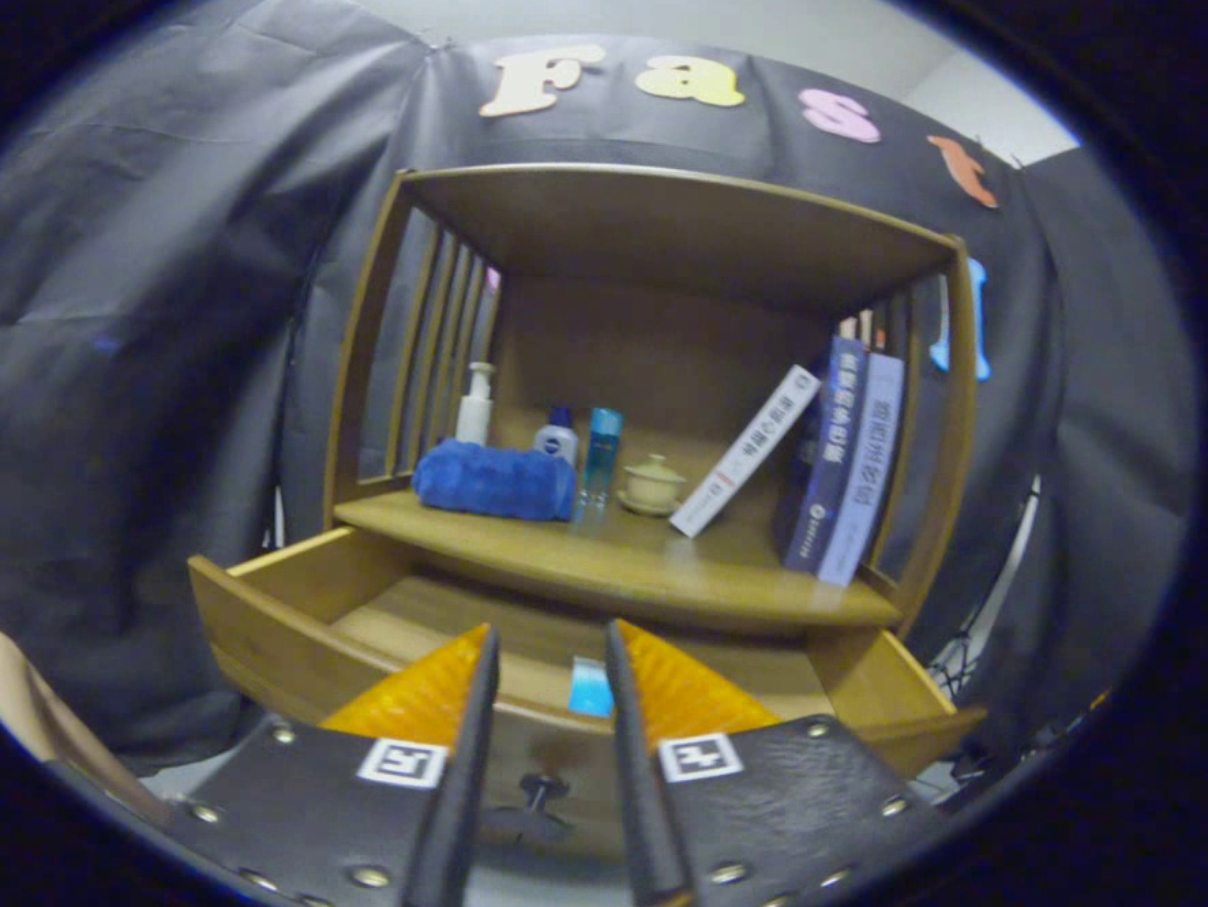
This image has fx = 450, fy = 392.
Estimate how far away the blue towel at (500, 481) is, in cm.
46.7
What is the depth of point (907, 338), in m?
0.347
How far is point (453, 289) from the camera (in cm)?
55.0
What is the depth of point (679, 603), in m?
0.320
